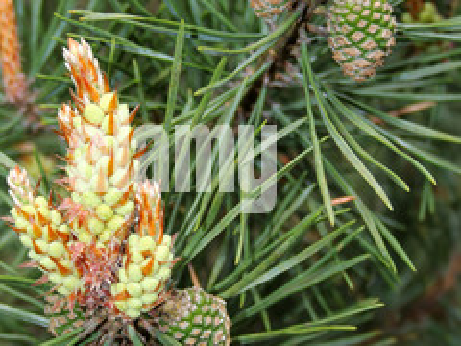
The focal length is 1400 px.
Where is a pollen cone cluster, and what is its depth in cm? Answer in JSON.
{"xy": [95, 208], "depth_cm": 24.0}
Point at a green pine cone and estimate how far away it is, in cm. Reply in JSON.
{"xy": [360, 31], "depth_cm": 25.8}
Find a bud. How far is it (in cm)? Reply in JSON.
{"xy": [10, 49], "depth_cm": 30.5}
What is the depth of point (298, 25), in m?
0.272
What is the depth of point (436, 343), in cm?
36.0
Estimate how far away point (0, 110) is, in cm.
31.0
